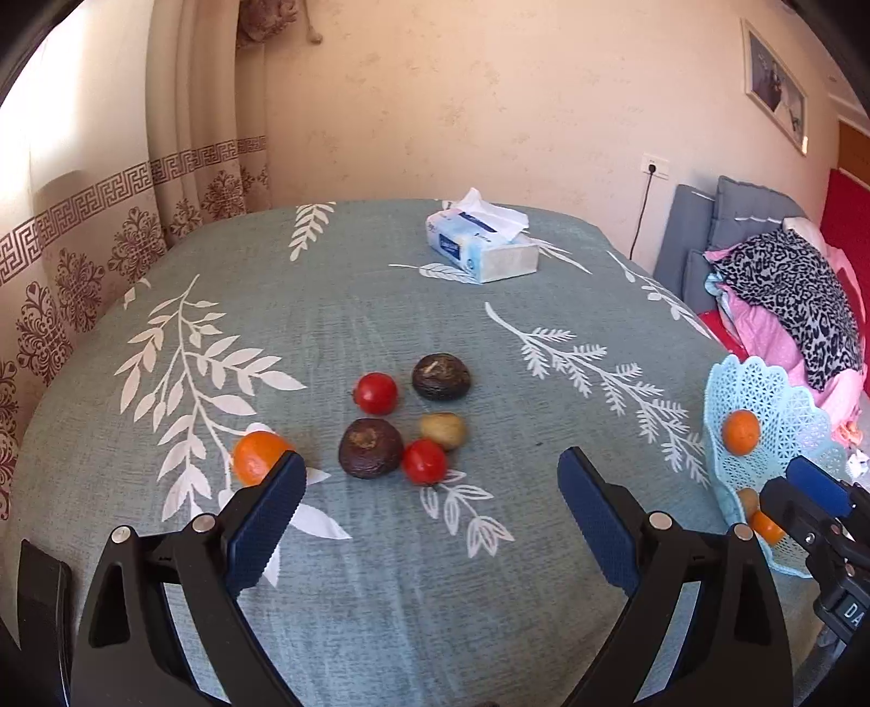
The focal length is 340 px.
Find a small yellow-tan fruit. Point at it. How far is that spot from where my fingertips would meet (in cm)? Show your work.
Where the fingertips would meet: pixel (430, 446), depth ≈ 13.1 cm
Small yellow-tan fruit: pixel (443, 430), depth ≈ 19.8 cm
Ahead = object depth − fingertip depth = 19.8 − 13.1 = 6.7 cm
Right of the fingertips ≈ 0.8 cm
Down from the fingertips ≈ 0.8 cm
Straight-line distance = √(ahead² + right² + down²) = √(6.7² + 0.8² + 0.8²) = 6.8 cm
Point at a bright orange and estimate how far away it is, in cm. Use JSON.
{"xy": [254, 457], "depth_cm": 16.1}
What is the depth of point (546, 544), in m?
0.161
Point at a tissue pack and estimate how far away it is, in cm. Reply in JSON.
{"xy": [482, 248], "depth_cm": 34.1}
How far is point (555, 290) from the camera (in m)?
0.369
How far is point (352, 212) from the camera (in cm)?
47.5
